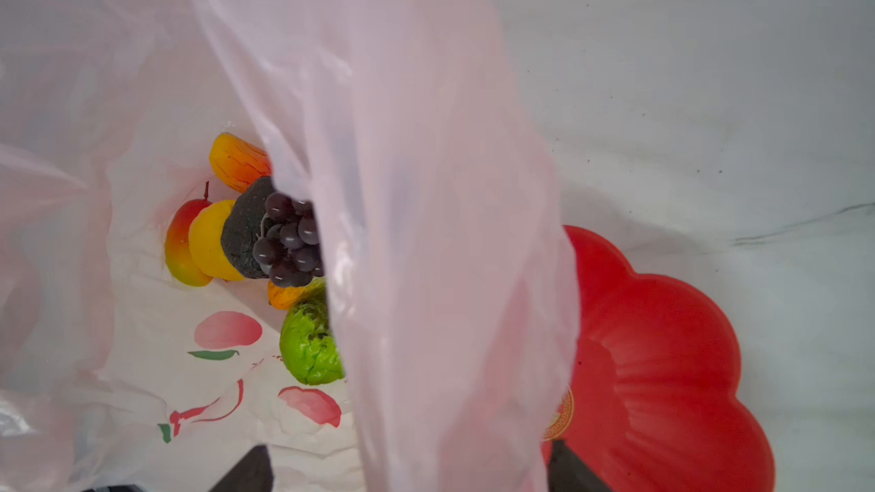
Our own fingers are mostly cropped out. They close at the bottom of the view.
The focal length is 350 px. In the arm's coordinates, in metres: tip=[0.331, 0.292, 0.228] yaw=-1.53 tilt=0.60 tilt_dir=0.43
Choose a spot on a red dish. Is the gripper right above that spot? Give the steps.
Red dish: pixel (677, 375)
Spot straight below the gripper: (474, 357)
Gap right in the image: about 0.141 m
Gap up in the image: about -0.004 m
Image right, in the arm's axes = (cos(yaw), sin(yaw)) = (cos(-1.53), sin(-1.53)) = (0.041, -0.999)
Image up, in the arm's axes = (-sin(yaw), cos(yaw)) = (0.999, 0.041)
Move = gap right * image right + gap up * image up = 0.141 * (0.041, -0.999) + (-0.004) * (0.999, 0.041) = (0.002, -0.141) m
Goal = tip + move = (0.331, 0.292) + (0.002, -0.141) = (0.333, 0.151) m
Distance to move = sqrt(0.002^2 + (-0.141)^2) = 0.141 m
Lined up (within 0.02 m)? 0.141 >= 0.02, so no
